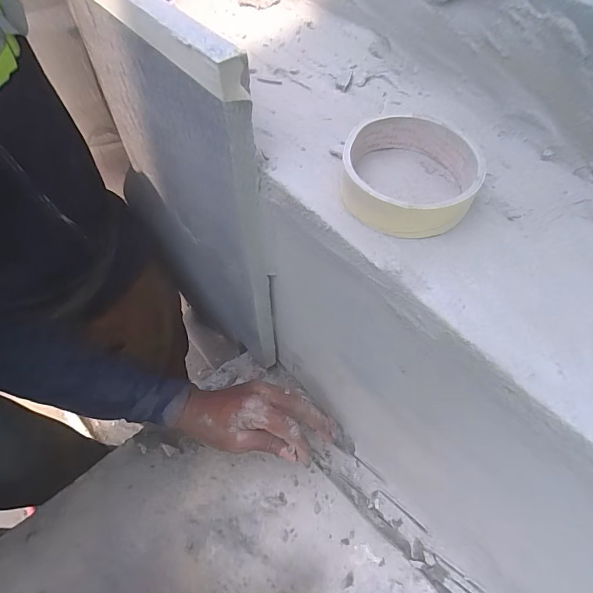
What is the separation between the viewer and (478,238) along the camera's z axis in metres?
0.22

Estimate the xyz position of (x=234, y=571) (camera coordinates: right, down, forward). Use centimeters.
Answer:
(-6.8, 30.4, 41.1)

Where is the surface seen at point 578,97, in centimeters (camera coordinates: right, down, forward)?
(17.7, -12.4, 23.3)

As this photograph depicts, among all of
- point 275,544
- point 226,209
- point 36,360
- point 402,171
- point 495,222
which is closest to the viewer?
point 495,222

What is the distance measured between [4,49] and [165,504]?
48.8 centimetres

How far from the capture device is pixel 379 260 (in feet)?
0.69

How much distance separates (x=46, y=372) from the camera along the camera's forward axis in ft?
1.20

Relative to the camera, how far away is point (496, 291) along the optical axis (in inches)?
7.93

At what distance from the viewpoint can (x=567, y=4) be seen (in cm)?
21.2

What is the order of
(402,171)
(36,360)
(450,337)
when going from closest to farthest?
1. (450,337)
2. (402,171)
3. (36,360)

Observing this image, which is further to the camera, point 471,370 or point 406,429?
point 406,429

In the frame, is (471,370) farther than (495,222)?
No

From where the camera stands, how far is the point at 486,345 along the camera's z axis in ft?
0.61

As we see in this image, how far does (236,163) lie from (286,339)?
247 millimetres

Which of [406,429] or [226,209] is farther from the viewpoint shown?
[406,429]

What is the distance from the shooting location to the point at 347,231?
223 mm

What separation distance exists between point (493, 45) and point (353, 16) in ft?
0.42

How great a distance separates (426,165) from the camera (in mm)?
248

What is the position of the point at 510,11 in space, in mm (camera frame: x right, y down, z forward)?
(134, -178, 232)

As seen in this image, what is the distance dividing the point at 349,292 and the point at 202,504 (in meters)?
0.36

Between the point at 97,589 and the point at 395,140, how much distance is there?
55.0 cm

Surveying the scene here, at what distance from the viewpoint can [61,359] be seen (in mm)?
372

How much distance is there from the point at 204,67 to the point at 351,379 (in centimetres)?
27.2
